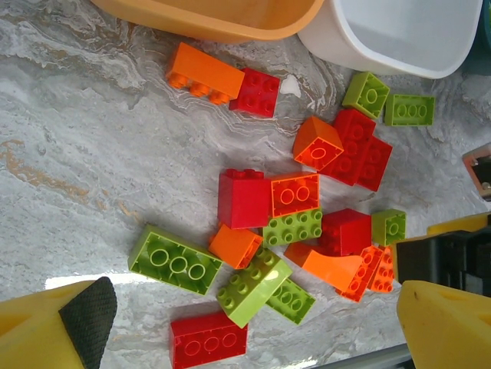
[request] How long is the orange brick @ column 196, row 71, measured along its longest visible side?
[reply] Best guess, 49 millimeters.
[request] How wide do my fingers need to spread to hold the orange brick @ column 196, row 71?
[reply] Something like 29 millimeters.
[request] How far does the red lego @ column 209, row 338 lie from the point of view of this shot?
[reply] Close to 248 millimeters.
